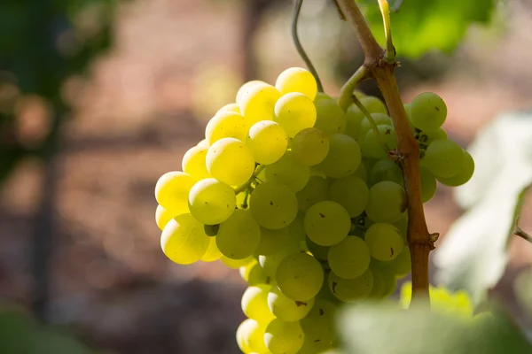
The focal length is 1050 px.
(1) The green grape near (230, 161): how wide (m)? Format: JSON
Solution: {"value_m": 0.015}
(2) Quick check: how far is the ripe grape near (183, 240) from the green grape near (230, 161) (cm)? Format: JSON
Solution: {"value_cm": 3.0}
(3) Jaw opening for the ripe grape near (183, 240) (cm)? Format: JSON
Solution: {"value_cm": 1.5}
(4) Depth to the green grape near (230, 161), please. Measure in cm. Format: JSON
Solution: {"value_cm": 31.6}
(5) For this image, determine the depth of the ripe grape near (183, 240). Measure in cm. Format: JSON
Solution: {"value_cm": 32.7}
